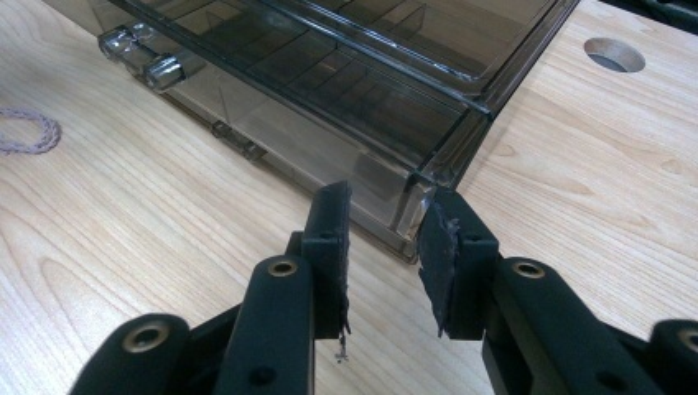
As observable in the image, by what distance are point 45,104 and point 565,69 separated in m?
0.38

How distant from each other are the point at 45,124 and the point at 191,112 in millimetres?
86

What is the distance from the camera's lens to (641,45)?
0.31m

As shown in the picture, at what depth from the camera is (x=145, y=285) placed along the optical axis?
0.17 meters

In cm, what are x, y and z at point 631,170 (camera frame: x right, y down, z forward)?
(18.3, -1.7, 23.0)

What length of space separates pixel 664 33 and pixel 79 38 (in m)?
0.50

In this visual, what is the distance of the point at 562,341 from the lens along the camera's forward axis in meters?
0.05

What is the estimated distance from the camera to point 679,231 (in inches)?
8.12

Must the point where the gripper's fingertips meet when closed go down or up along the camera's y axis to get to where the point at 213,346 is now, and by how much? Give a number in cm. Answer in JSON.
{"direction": "down", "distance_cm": 2.0}

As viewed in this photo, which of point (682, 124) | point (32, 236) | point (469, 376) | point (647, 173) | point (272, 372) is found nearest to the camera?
point (272, 372)

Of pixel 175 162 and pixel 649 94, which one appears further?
pixel 649 94

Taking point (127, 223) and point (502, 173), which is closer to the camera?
point (127, 223)

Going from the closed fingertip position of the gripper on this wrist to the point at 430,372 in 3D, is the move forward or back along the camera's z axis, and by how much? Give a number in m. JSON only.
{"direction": "forward", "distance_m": 0.045}

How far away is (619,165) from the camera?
0.761 feet

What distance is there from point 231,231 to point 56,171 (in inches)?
4.37

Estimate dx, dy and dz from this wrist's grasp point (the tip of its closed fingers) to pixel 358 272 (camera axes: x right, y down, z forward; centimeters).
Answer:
(-0.4, 3.2, 6.8)

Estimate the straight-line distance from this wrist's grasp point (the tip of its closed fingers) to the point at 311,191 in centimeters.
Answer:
9.7

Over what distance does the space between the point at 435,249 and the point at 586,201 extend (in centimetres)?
17.7

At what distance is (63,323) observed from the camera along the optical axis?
159 mm

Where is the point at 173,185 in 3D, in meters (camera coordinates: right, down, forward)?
(-0.099, -0.007, 0.203)

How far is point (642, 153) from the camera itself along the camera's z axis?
0.24m

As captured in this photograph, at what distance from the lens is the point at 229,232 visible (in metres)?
0.19

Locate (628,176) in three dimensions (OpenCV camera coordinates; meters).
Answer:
(0.179, -0.013, 0.227)

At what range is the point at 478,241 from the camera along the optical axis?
7.4 cm

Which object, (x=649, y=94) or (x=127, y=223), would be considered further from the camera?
(x=649, y=94)

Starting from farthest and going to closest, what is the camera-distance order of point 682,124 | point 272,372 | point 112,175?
point 682,124 > point 112,175 > point 272,372
